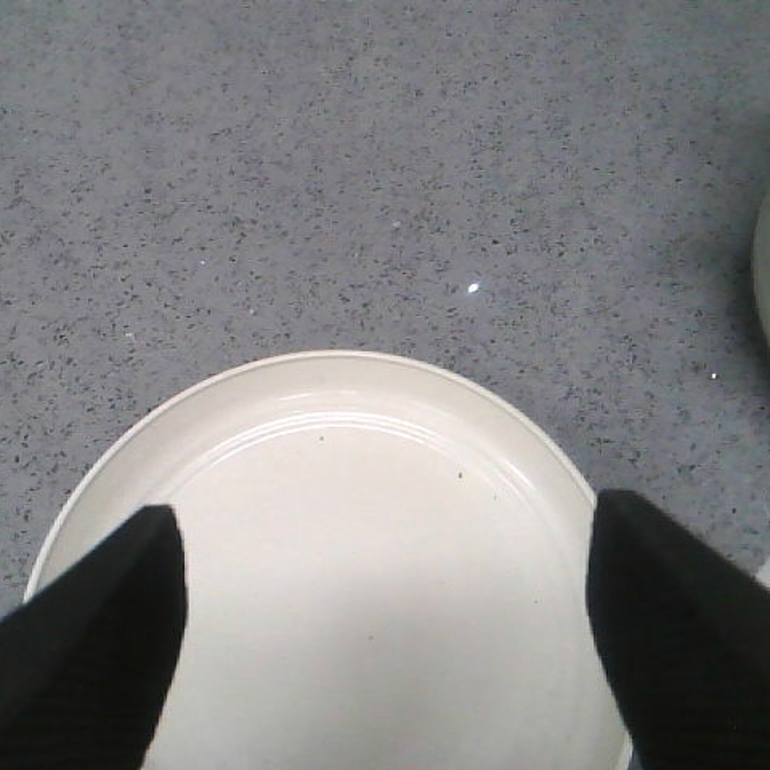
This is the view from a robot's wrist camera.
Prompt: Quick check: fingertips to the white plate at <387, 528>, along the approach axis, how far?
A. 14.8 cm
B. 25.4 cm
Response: A

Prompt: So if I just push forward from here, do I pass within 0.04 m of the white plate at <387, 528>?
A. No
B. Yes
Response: A

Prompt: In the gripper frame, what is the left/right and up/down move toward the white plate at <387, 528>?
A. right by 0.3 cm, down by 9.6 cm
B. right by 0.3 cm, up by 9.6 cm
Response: A

